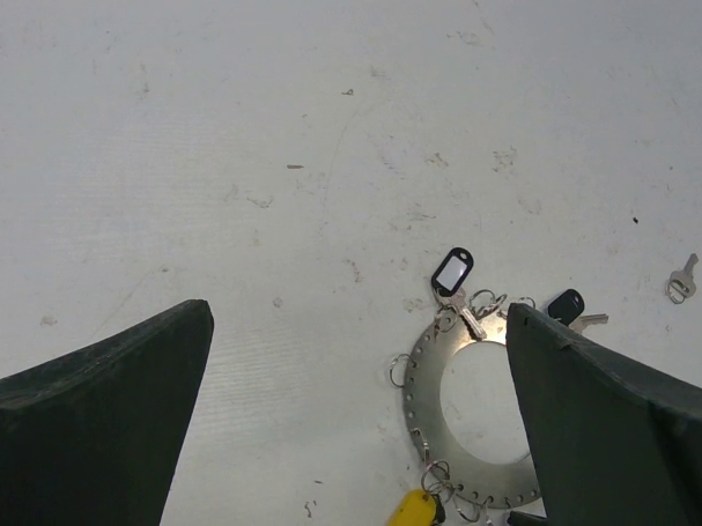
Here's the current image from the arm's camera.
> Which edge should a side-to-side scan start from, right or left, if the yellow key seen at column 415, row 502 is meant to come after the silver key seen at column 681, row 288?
Right
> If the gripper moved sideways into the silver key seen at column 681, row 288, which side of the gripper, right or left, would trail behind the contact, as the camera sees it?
Left
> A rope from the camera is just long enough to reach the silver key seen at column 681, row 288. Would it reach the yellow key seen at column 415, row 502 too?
Yes
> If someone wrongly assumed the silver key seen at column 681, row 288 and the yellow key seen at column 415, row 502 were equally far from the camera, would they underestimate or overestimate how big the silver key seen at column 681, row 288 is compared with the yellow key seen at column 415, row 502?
Underestimate
